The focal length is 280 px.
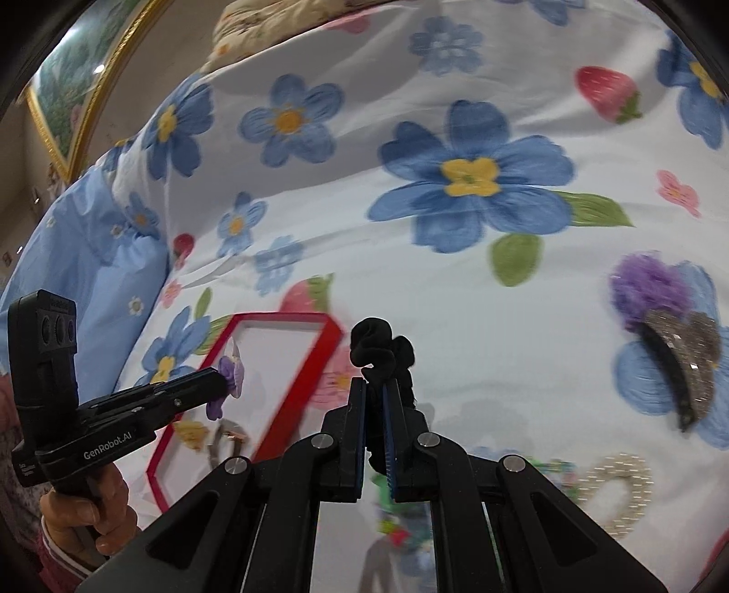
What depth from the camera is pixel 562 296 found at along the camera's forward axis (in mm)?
193

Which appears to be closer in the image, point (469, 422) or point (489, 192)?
point (469, 422)

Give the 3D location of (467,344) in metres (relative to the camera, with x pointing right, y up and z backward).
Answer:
(0.076, -0.024, -0.208)

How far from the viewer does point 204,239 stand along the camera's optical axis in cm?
55.7

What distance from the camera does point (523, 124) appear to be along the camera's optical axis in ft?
0.948

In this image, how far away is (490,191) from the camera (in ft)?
0.986

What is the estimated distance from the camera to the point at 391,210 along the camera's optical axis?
1.164ft

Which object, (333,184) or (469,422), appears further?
(333,184)

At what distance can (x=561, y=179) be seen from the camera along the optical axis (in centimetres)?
26.0

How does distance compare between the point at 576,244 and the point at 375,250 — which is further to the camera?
the point at 375,250

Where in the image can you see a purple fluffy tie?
(649, 285)

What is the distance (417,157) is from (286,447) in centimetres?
40.1

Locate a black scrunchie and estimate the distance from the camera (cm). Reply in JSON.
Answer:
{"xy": [381, 351], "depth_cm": 13.0}

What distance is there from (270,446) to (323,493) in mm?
167

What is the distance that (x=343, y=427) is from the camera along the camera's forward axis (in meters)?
0.090

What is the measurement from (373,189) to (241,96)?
0.294 meters

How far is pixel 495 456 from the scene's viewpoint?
0.149 metres

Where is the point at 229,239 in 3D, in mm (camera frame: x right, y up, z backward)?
(-280, 146, -498)

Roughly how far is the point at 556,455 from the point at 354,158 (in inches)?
17.32

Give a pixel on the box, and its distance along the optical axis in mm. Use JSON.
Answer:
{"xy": [335, 331], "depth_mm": 270}
